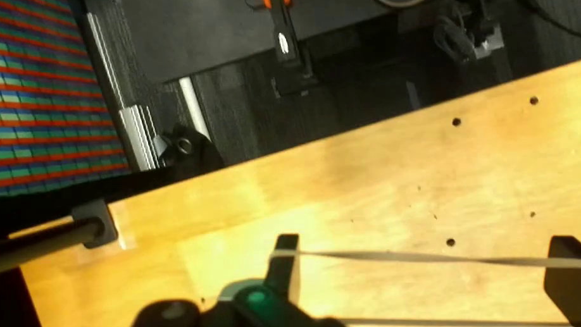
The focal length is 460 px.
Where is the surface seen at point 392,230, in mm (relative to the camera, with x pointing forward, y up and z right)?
(504, -75, 113)

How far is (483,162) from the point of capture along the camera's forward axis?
1.534 ft

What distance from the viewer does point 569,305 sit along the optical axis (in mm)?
135

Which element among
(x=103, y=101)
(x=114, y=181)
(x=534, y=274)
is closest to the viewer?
(x=534, y=274)

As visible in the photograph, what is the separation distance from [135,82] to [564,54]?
1.261m

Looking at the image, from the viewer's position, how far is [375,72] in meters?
1.337

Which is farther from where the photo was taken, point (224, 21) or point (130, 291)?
point (130, 291)

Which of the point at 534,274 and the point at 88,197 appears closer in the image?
the point at 534,274

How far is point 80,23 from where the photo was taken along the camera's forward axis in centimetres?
142.0

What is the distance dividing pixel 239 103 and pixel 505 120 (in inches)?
41.88

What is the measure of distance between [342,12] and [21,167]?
815 mm

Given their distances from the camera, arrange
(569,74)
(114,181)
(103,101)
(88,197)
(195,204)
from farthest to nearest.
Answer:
(103,101) → (114,181) → (88,197) → (195,204) → (569,74)

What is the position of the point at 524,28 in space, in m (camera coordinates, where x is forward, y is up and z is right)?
(1.242, 0.372, 0.645)

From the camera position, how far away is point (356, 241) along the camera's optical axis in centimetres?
51.7

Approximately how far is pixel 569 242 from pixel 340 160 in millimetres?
365

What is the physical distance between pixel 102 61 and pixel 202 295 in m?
1.124

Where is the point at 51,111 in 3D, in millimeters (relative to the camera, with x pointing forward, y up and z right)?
(1161, 121, -556)

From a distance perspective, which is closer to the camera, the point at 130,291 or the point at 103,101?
the point at 130,291

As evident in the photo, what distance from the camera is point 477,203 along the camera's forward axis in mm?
474

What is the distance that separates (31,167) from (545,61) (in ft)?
4.260

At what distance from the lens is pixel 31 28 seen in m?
1.202

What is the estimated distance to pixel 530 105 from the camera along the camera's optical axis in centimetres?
45.0

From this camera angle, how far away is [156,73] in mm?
557
